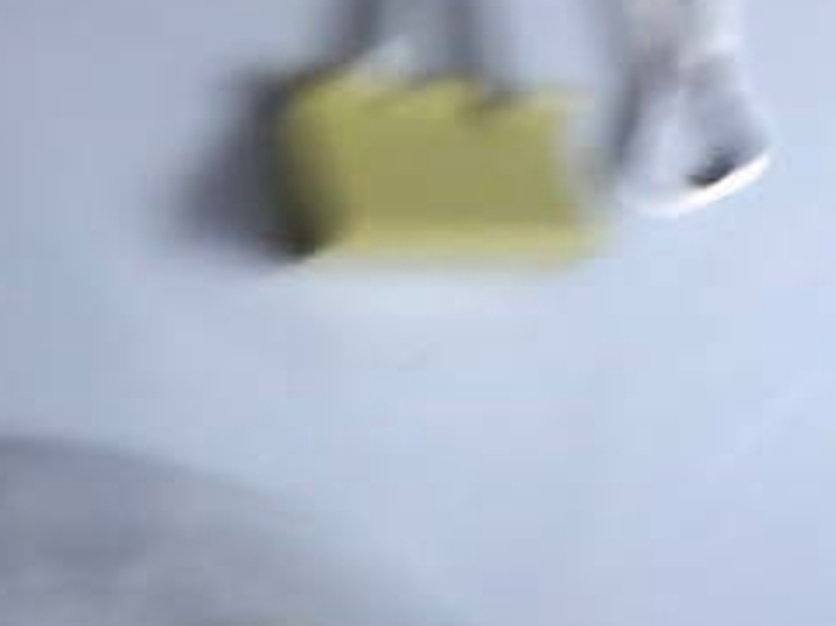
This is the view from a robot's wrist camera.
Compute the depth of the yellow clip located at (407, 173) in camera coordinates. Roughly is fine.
13 cm
